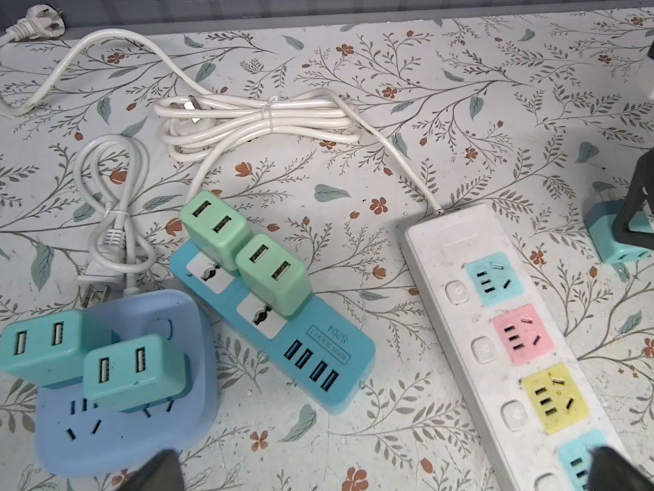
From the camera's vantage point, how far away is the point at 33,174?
39.5 cm

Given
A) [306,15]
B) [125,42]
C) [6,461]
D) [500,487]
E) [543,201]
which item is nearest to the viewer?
[500,487]

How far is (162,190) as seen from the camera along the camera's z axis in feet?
1.248

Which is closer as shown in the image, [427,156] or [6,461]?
[6,461]

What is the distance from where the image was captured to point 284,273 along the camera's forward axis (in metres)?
0.253

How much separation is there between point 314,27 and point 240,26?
8.9 cm

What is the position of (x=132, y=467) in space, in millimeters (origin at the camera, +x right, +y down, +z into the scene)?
(-120, 132, 283)

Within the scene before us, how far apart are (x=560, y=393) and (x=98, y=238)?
34.7 centimetres

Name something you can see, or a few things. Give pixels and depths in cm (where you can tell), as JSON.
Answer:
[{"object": "blue strip", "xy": [305, 354], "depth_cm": 27.9}, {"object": "pale blue socket block", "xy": [129, 428], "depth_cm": 26.5}, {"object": "bundled white cord", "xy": [261, 126]}]

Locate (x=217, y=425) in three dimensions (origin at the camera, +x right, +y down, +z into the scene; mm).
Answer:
(-71, 112, 290)

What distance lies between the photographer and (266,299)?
27.4cm

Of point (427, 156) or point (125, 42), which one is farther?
point (125, 42)

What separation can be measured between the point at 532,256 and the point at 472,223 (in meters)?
0.067

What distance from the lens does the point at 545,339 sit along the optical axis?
26.7 centimetres

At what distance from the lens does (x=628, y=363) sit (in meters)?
0.284

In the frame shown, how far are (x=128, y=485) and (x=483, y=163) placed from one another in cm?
36.2

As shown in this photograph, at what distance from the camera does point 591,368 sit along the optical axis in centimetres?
28.5

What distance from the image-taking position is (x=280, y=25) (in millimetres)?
481
